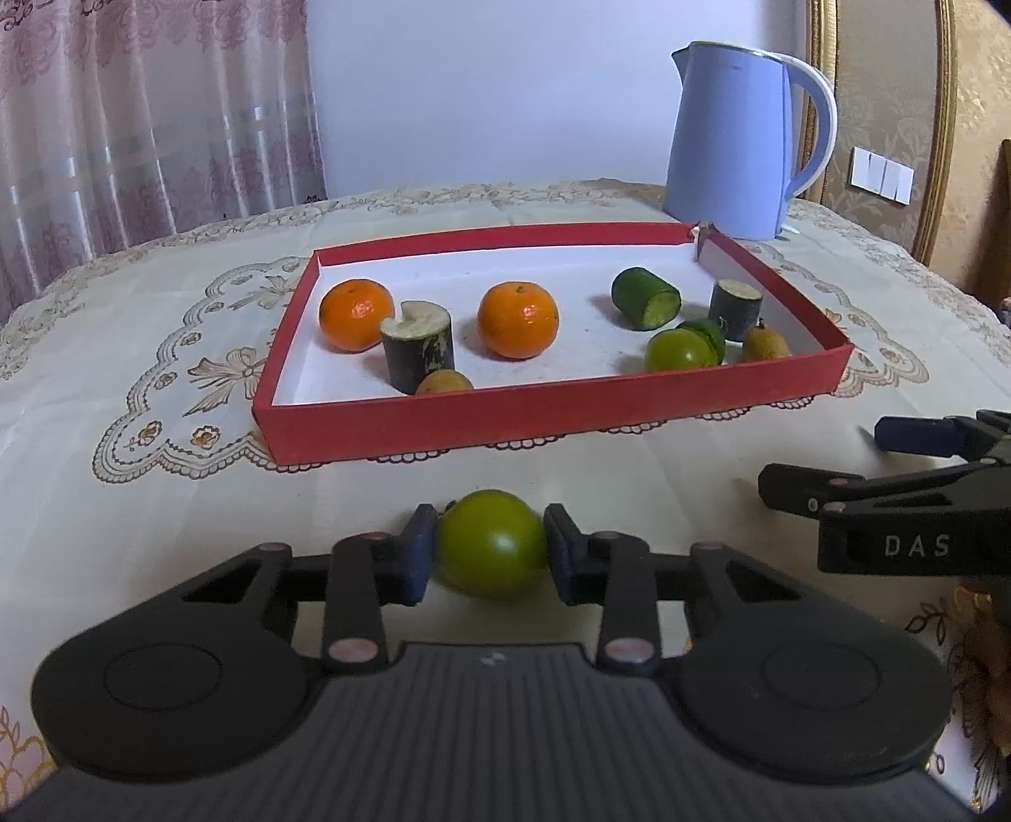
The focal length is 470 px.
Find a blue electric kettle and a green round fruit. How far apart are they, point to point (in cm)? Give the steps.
Blue electric kettle: at (733, 140), depth ≈ 40.6 cm
Green round fruit: at (491, 542), depth ≈ 12.7 cm
Offset across the image ≈ 41.5 cm
Depth offset = 40.6 − 12.7 = 27.9 cm
Distance = √(offset across the image² + depth offset²) = √(41.5² + 27.9²) = 50.0 cm
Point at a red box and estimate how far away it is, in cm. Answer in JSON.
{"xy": [544, 408], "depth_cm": 19.2}
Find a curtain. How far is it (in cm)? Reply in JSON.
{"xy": [146, 114], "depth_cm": 59.6}
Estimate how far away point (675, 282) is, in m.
0.332
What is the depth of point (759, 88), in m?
0.362
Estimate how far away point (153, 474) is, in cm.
18.4
